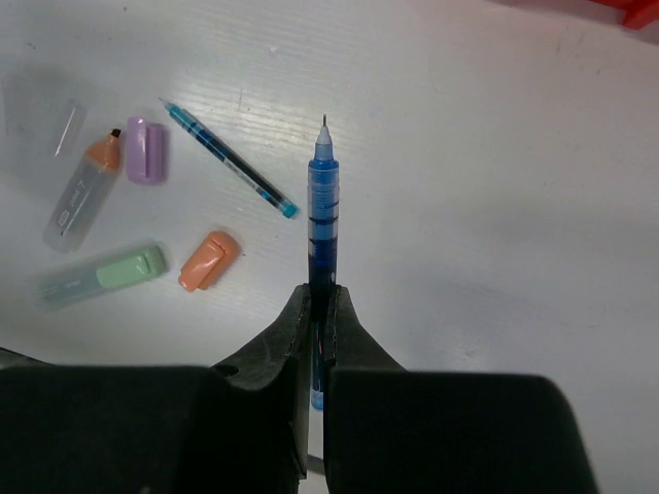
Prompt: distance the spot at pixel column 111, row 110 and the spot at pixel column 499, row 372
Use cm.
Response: It comes to 33.2 cm.

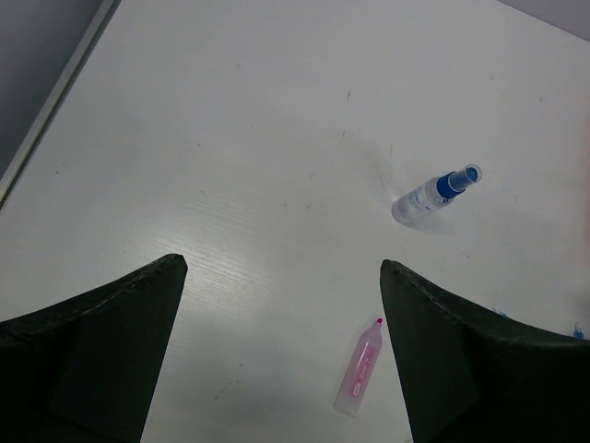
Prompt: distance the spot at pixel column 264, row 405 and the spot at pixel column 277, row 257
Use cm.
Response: It comes to 14.9 cm.

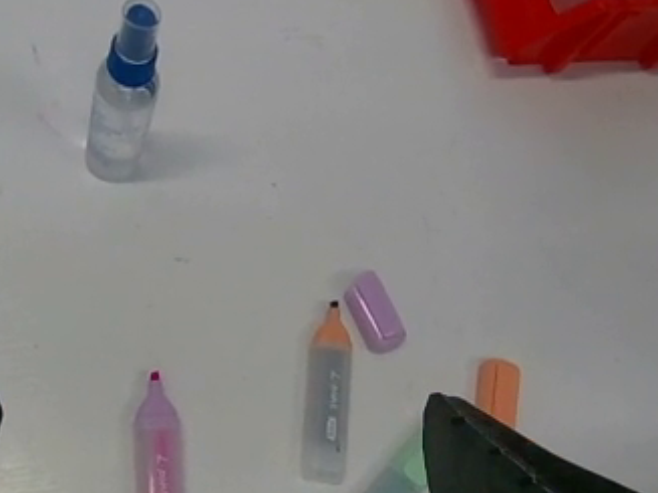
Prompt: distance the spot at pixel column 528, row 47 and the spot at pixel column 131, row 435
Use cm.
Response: It comes to 36.3 cm.

